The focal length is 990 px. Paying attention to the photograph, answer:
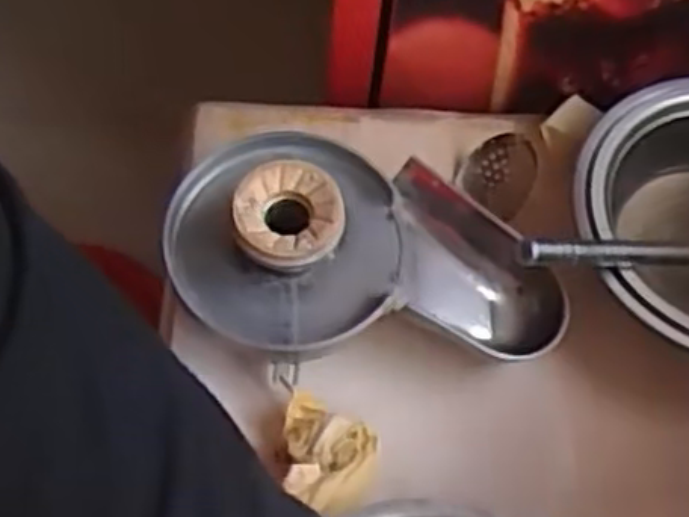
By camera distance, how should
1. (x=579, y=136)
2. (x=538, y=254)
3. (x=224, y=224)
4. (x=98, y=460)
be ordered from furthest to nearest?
(x=579, y=136), (x=224, y=224), (x=538, y=254), (x=98, y=460)

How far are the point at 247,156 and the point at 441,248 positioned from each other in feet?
0.767

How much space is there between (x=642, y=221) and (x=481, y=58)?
0.834ft

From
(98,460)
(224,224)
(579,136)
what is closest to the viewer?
(98,460)

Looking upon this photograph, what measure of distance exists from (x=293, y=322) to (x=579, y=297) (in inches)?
12.60

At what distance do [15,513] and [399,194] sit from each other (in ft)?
2.630

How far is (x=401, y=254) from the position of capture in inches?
39.81

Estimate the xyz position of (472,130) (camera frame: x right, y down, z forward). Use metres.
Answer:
(0.146, -0.146, 1.145)

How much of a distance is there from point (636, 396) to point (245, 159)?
486mm

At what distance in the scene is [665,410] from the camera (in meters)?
1.064

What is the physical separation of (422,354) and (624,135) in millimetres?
315

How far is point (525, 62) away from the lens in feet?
3.696

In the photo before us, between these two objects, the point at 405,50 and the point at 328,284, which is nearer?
the point at 328,284

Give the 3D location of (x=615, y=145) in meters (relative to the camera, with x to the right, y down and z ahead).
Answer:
(0.285, -0.118, 1.060)

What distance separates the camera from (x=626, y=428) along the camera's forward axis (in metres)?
1.080

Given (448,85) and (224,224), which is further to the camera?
(448,85)

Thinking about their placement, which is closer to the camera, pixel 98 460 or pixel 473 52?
pixel 98 460

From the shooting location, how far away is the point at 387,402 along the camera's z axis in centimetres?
101.1

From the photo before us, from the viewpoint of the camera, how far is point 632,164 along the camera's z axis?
107.4cm

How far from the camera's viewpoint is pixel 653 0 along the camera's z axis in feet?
3.415

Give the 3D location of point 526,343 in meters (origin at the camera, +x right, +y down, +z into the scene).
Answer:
(0.182, 0.085, 1.004)

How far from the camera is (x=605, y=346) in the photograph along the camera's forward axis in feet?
3.552

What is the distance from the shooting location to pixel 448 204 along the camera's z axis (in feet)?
3.486
